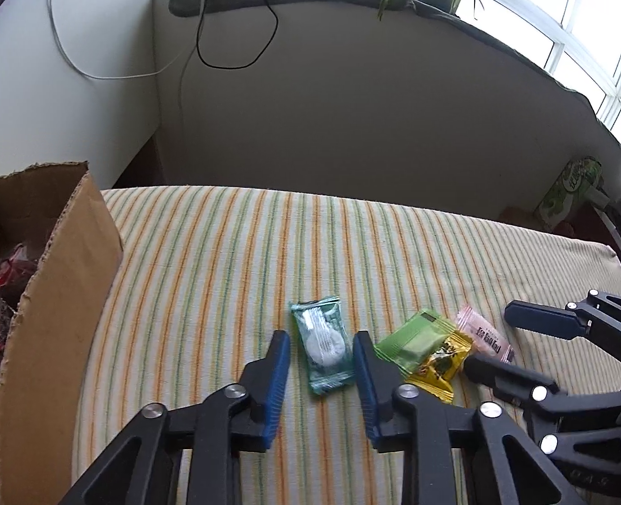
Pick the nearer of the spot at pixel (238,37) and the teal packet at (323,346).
the teal packet at (323,346)
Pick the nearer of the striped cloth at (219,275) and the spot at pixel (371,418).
the spot at pixel (371,418)
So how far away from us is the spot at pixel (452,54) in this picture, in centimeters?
38.1 centimeters, roughly.
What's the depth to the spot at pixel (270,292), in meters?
0.140 meters.
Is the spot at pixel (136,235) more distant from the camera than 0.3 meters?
Nope.
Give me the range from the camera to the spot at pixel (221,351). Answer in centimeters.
Roughly 11.8 centimeters from the viewpoint.
